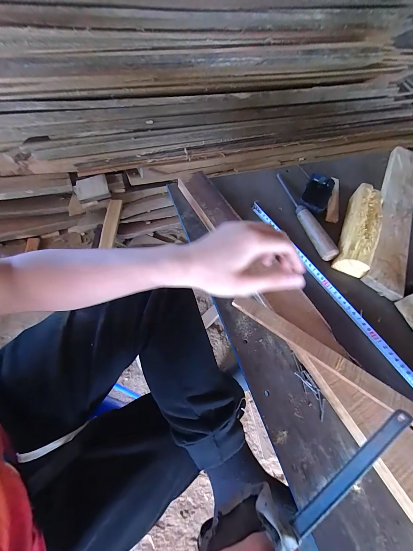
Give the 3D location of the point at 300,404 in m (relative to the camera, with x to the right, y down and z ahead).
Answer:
(0.119, 0.164, 0.307)

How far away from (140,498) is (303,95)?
1587mm

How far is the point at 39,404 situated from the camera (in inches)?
14.73

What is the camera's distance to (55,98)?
1059 millimetres

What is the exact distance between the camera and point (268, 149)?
1.301 m

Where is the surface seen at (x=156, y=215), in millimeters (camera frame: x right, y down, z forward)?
(-255, -306, 1233)

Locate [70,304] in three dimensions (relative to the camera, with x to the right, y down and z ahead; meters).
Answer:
(-0.189, 0.040, 0.335)

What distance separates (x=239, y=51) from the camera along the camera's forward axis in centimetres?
107.0

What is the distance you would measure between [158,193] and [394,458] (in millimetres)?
1289

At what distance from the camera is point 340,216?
48.6 centimetres

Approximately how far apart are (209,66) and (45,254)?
1.193 meters

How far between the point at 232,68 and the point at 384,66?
0.780 m

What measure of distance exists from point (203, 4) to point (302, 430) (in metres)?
1.397

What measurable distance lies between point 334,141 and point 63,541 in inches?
71.20

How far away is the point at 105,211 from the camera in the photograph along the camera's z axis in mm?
1208

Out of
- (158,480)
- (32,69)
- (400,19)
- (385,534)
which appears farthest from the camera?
(400,19)

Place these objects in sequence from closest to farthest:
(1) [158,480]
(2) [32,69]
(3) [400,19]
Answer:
(1) [158,480]
(2) [32,69]
(3) [400,19]

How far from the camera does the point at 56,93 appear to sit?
105.1 cm

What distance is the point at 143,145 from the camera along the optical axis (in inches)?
45.63

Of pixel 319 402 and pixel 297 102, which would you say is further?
pixel 297 102

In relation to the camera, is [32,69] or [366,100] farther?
[366,100]

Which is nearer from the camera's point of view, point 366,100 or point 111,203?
point 111,203

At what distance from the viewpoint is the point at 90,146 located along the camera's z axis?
43.36 inches
